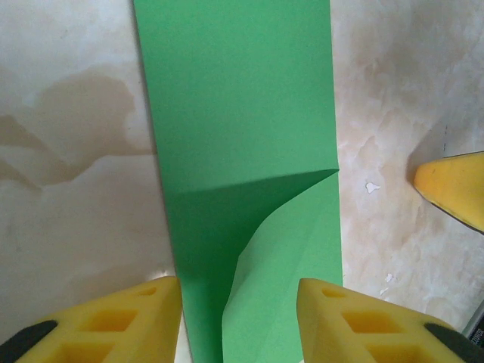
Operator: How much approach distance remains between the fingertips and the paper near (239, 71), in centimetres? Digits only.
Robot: 5
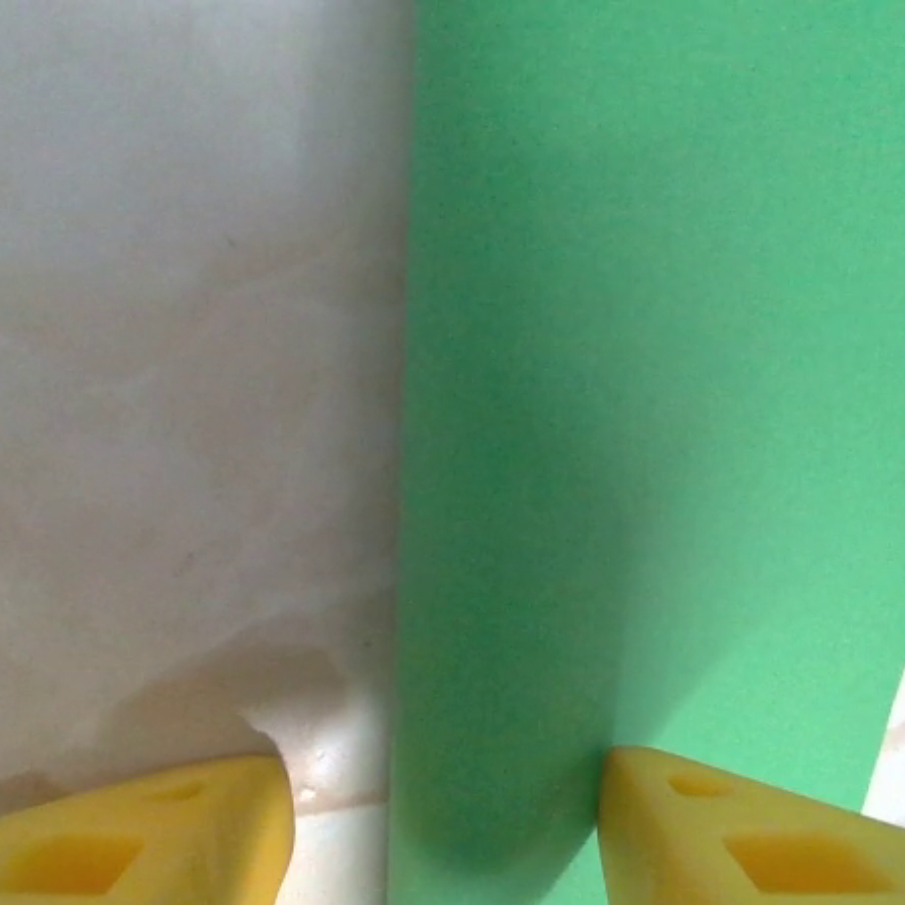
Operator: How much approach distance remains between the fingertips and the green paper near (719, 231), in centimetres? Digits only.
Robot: 2
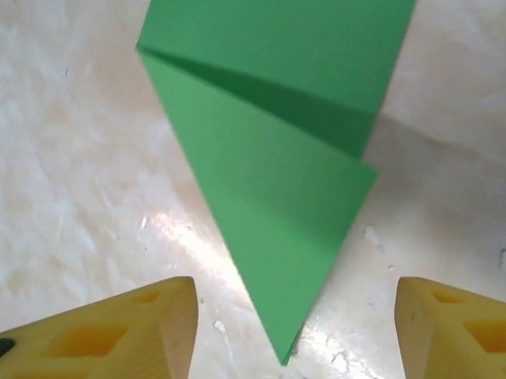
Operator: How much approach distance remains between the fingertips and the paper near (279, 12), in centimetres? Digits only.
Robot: 11
